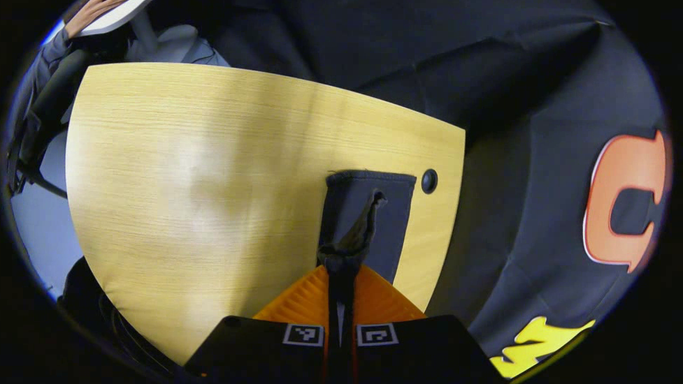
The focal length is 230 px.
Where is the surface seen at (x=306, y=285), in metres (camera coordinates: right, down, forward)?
(-0.020, 0.061, 0.117)

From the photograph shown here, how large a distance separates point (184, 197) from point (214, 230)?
62 millimetres

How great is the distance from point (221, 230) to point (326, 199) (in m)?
0.157

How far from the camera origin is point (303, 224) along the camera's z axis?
31.7 centimetres

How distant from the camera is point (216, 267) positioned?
262mm

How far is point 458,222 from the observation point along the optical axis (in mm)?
488

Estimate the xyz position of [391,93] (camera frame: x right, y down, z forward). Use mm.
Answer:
(165, -366, 660)

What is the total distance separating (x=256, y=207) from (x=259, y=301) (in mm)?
183

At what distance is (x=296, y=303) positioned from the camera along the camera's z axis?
0.098m

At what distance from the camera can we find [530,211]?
31.9 centimetres

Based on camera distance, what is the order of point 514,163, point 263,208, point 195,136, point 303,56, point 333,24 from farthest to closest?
point 303,56 > point 333,24 > point 514,163 > point 263,208 > point 195,136

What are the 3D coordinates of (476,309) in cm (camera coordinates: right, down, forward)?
(31.5, 32.9, 39.3)

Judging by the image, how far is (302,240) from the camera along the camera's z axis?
0.321 metres

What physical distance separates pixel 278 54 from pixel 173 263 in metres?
0.927

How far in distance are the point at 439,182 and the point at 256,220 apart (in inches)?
14.59

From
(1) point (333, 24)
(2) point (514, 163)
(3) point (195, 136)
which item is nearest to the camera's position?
(3) point (195, 136)

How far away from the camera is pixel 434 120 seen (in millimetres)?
404

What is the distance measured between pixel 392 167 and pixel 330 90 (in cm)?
18.1

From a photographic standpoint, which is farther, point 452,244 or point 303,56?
point 303,56

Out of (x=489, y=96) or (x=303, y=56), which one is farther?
(x=303, y=56)

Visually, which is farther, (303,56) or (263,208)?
(303,56)

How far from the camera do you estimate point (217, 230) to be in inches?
10.09

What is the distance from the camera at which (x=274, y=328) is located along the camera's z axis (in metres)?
0.069
